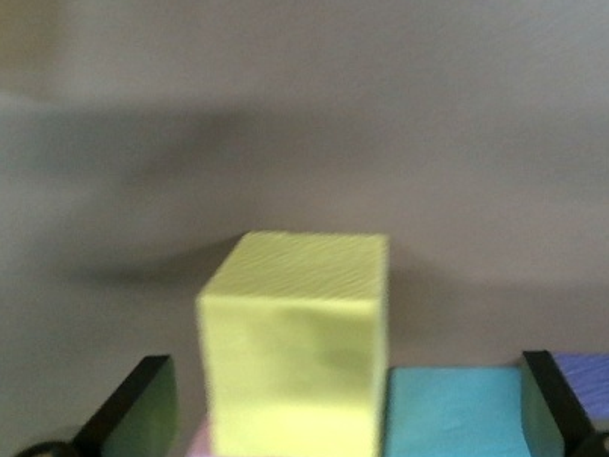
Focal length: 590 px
**Question:** If you average the pixel positions of the light-blue cube at (454,441) and the yellow cube at (298,363), is the result to the right or left of the yellow cube at (298,363)? Answer in JSON.
**Answer:** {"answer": "right"}

**Question:** Suppose a robot drags the light-blue cube at (454,441) a little to the right. Relative to the image, is that toward the centre or away from the centre? Answer in JSON.
**Answer:** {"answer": "away from the centre"}

